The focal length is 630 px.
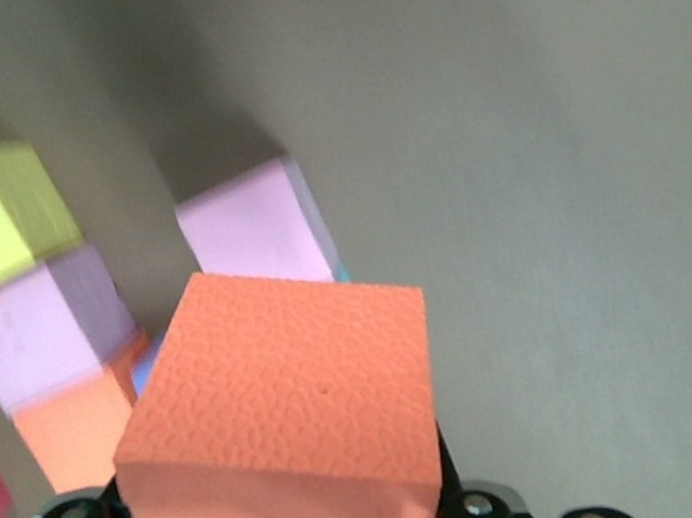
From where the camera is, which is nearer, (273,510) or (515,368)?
(273,510)

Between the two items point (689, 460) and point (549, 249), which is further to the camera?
point (689, 460)

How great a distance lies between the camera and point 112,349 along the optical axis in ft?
1.119

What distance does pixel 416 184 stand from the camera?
357mm

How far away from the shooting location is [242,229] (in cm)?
32.4

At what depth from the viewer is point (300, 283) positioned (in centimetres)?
15.5

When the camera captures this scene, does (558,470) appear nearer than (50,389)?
No

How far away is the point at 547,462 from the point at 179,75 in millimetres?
319

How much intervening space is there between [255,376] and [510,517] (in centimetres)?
5.4

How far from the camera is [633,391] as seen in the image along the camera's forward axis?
1.252 ft

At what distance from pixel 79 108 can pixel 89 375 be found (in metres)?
0.150

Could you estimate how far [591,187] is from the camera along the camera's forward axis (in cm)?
35.6

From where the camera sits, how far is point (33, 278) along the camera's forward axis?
313 mm

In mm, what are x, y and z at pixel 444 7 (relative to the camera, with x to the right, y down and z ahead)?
(54, -139, 336)

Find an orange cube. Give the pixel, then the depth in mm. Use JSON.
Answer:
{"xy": [281, 389], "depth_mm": 125}

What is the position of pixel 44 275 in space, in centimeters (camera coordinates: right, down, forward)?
(-15.2, 0.8, 31.2)

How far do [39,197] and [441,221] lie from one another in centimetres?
22.7

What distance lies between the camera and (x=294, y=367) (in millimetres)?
130
